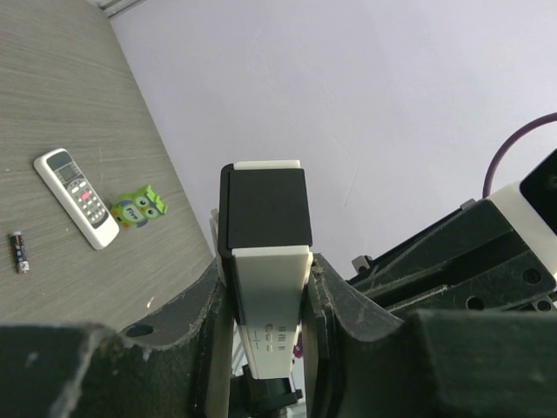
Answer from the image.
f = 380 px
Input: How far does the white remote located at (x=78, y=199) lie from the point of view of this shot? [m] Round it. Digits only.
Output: 0.47
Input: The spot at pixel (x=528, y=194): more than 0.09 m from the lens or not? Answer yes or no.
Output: Yes.
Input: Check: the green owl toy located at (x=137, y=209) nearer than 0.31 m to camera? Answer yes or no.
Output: No.
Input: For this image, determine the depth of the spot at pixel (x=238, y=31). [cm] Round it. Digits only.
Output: 80
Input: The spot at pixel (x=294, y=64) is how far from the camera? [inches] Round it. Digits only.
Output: 31
